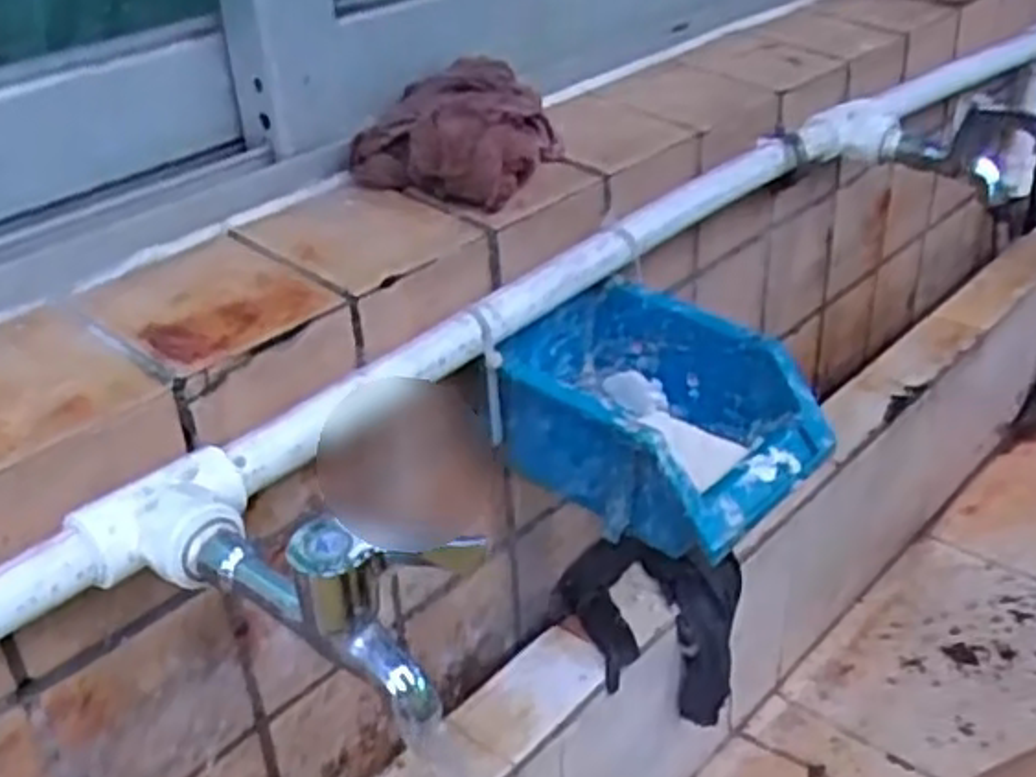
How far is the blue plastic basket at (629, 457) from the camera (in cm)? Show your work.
Edge pixels: (529, 325), (783, 500)
Real size ≈ 17.4 cm
Size in the image = √((783 − 529)² + (500 − 325)²) = 308 px
Focal length ≈ 1090 px
Distance = focal length × real size ÷ size in the image = 1090 × 17.4 ÷ 308 = 61.6 cm
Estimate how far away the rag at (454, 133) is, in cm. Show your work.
Edge pixels: (349, 147), (561, 147)
Real size ≈ 12.5 cm
Size in the image = 561 − 349 = 212 px
Distance = focal length × real size ÷ size in the image = 1090 × 12.5 ÷ 212 = 64.3 cm
